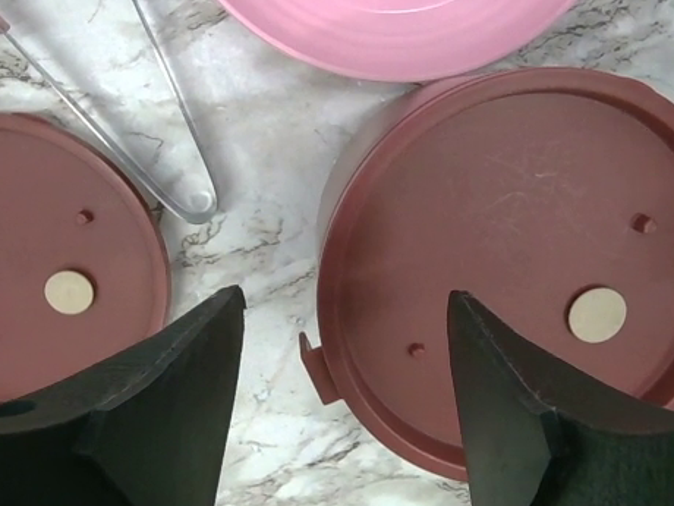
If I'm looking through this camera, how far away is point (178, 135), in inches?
Approx. 10.3 inches.
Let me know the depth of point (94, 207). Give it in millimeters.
Approx. 260 millimeters.
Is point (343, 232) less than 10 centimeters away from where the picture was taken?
Nope.
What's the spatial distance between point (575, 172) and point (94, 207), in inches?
Approx. 7.9 inches.
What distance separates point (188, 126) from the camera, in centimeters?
Approx. 26.1 centimeters.
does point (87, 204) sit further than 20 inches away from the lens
Nope.
